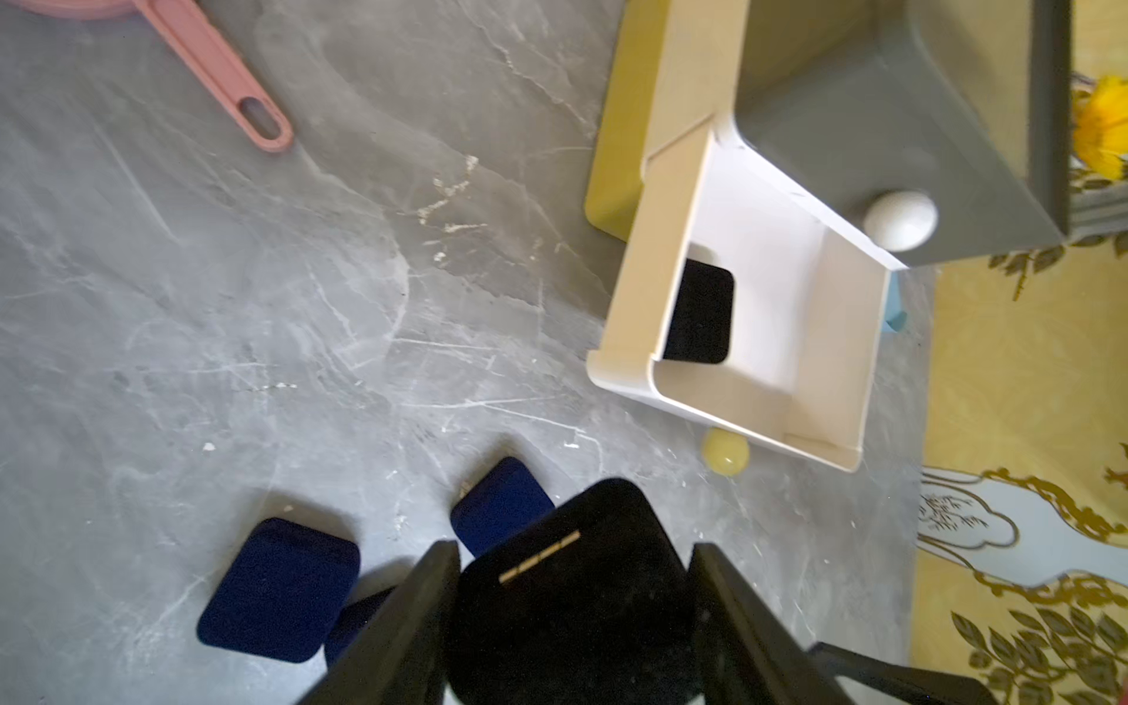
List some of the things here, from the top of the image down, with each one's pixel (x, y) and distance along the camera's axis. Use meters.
- pink plastic spatula: [183, 26]; 0.207 m
- light blue object: [895, 317]; 0.560 m

